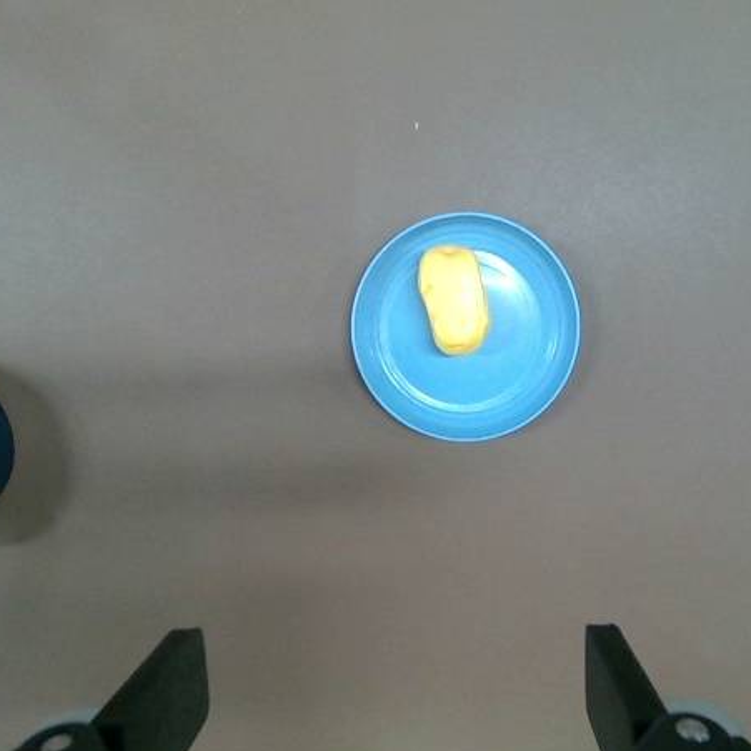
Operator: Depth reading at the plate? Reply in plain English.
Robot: From the lens, the plate is about 58.4cm away.
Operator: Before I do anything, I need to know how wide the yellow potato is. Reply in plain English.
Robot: Width-wise, the yellow potato comes in at 5.0cm.
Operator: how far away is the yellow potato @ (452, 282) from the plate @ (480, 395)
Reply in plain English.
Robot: The Euclidean distance from the plate @ (480, 395) to the yellow potato @ (452, 282) measures 11.4cm.
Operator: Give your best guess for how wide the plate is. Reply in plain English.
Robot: The width of the plate is 19.8cm.
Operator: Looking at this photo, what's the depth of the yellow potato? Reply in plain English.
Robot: Along the camera's viewing axis, the yellow potato is 52.1cm out.
